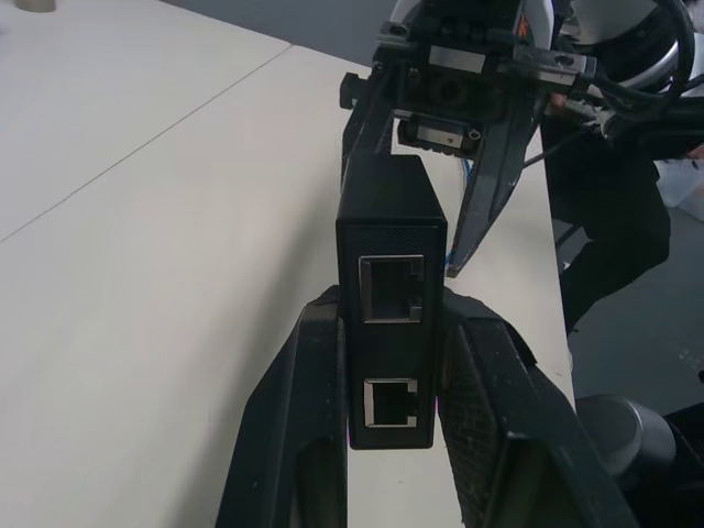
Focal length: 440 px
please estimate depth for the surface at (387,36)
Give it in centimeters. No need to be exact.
15 cm
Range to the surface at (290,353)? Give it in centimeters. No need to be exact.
7 cm
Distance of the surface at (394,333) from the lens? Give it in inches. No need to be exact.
3 in
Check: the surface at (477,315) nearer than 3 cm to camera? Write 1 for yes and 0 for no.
0
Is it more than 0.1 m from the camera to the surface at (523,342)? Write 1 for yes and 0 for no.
0
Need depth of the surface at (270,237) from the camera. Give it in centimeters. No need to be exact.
31 cm
